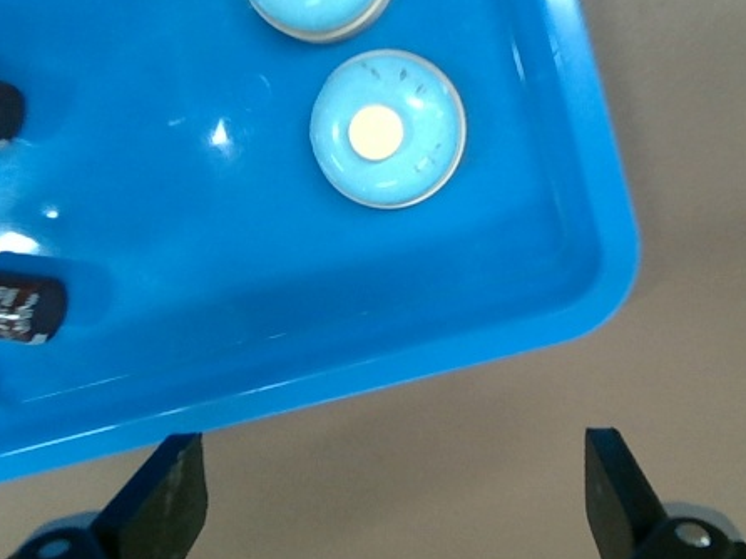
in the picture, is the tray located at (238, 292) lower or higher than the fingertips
Higher.

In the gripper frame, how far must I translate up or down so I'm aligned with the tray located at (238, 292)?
Up by 0.5 cm.

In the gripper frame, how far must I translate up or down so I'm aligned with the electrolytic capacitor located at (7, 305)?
Up by 0.6 cm.

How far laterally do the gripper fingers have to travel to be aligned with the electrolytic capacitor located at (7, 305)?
Left by 17.0 cm.

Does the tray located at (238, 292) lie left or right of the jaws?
Left.

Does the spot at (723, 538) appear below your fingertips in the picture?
Yes.

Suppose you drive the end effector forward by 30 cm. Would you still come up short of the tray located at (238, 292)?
No.

